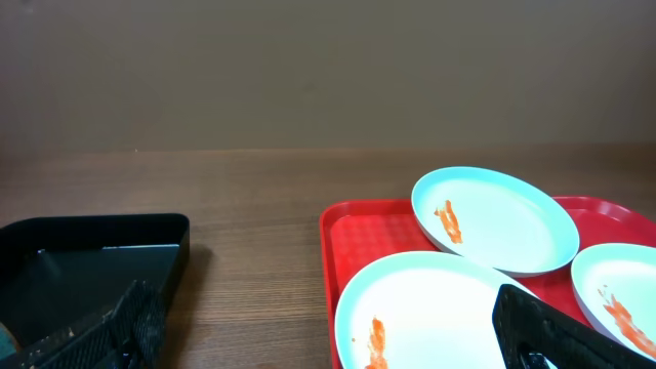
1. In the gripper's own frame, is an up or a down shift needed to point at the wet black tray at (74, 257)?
down
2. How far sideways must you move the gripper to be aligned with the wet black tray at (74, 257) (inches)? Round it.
left by 10 in
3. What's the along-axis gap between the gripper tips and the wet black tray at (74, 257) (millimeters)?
204 mm
